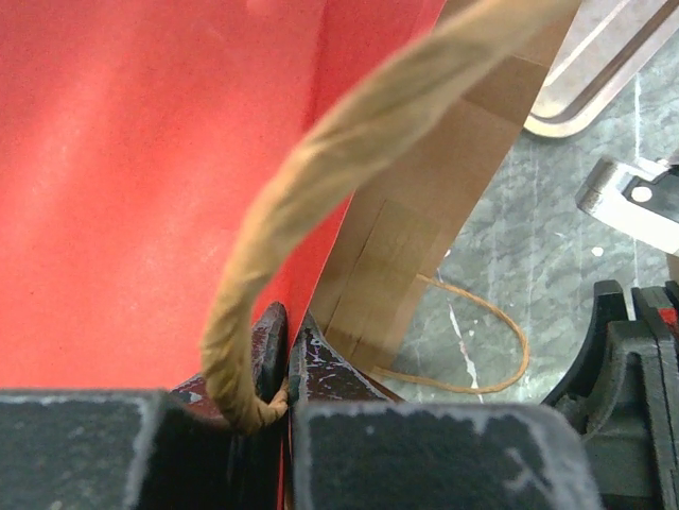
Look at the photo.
Between the surface at (59, 269) and the surface at (264, 62), the distance is 18cm.
The picture puts the surface at (202, 179) at a depth of 28cm.
The nearer to the camera, of the surface at (367, 460) and the surface at (86, 185), is the surface at (367, 460).
Of the surface at (572, 226) and the surface at (59, 269), nearest the camera position is the surface at (59, 269).
As the crow flies, the surface at (202, 179) to the surface at (367, 460) is 27cm.
